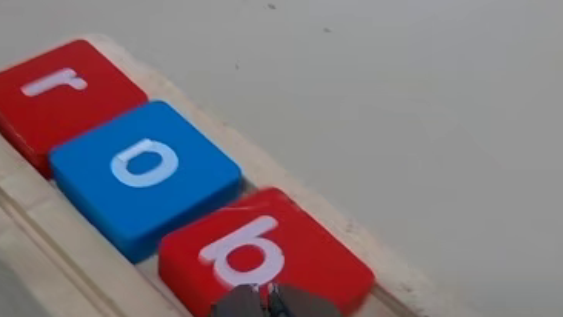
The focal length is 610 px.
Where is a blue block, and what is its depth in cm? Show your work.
Location: (140, 174)
Edges: (83, 214), (202, 135)
Apparent size = √((202 − 83)² + (214 − 135)²) = 143 px
True size ≈ 3.0 cm
Distance from the camera = focal length × true size / apparent size = 610 × 3.0 / 143 = 12.8 cm
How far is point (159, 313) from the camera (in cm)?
10.8
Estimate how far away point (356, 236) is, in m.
0.12
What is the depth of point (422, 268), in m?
0.13
